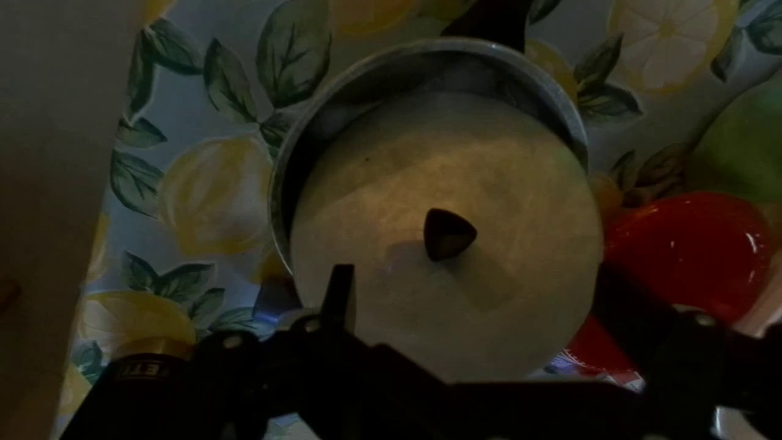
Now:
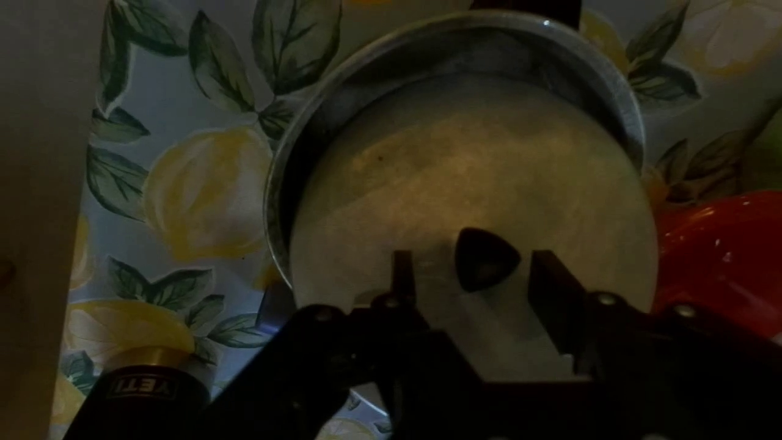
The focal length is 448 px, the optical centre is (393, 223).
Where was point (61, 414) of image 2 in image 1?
[68, 404]
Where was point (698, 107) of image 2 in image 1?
[641, 122]
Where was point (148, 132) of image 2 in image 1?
[165, 138]
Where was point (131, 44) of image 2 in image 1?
[156, 65]
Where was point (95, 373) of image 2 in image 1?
[103, 362]
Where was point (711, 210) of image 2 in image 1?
[655, 208]
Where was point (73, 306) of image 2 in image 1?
[88, 297]
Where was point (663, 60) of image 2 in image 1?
[606, 81]
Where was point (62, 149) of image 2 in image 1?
[72, 171]
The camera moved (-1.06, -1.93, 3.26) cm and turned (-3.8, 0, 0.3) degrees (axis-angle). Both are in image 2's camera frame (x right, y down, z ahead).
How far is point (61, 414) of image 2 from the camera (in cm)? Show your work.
Same point in image 1: (68, 404)
Lens distortion: small
Without the rotation = (68, 404) rotated by (3.8, 0, -0.3) degrees = (77, 372)
Disparity in y = 372 - 414 = -42 px
Pixels from centre = 372 - 223 = 149 px
Depth = (focal length × move down - pixels from centre × move ahead) / disparity = (448 × (-1.93) - 149 × 3.26) / (-42) = (-864.64 - 485.74) / (-42) = -1350.38 / (-42) = 32.2 cm
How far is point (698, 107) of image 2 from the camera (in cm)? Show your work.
Same point in image 1: (641, 122)
Lens distortion: small
Without the rotation = (641, 122) rotated by (3.8, 0, -0.3) degrees = (645, 89)
Disparity in x = 645 - 698 = -53 px
Pixels from centre = 645 - 393 = 252 px
Depth = (focal length × move right - pixels from centre × move ahead) / disparity = (448 × (-1.06) - 252 × 3.26) / (-53) = (-474.88 - 821.52) / (-53) = -1296.4 / (-53) = 24.5 cm
